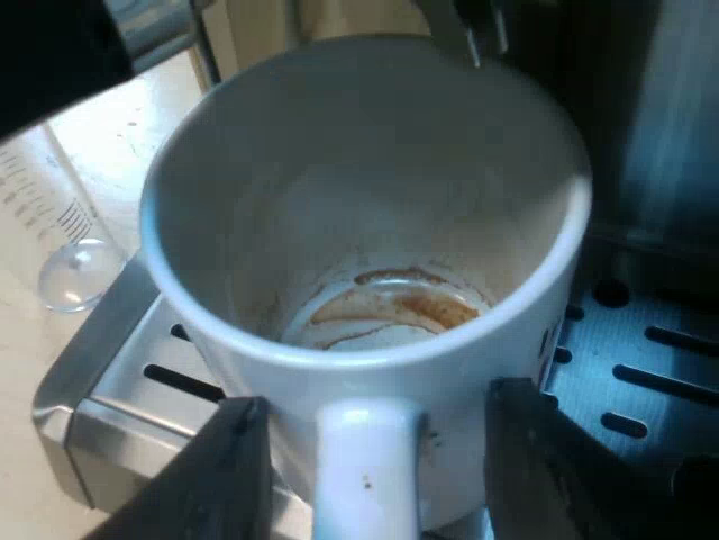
The camera's distance to the slotted steel drip tray located at [640, 360] comes out to 20.3 centimeters.
In this image, the depth of the upright white ceramic mug located at [360, 203] is roughly 18.6 centimeters.
The photo places the spot at [349, 117] at a depth of 16.9 centimeters.
Between the spot at [184, 261] and the handle located at [365, 478], the lens is nearest to the handle located at [365, 478].
The distance from the camera to the spot at [46, 267] is 27.4 centimeters.
The spot at [127, 77] sits 9.5 centimeters from the camera.
The distance from the camera to the spot at [327, 451] is 11.0 centimeters.
